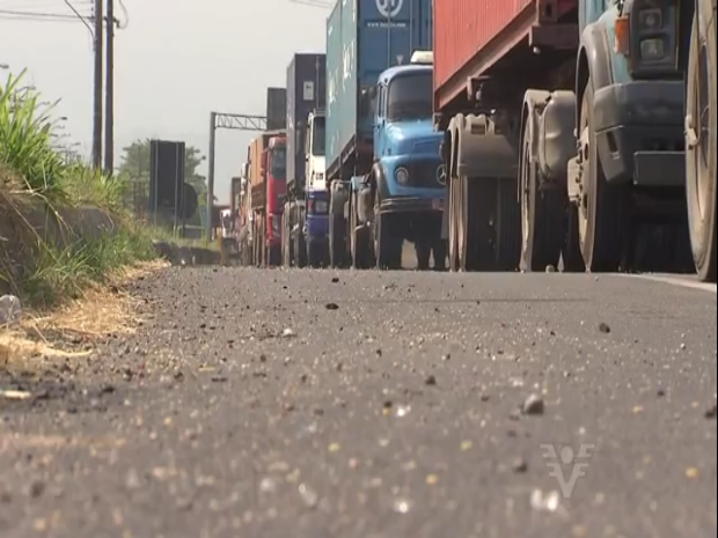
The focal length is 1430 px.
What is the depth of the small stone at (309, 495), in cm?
269.7
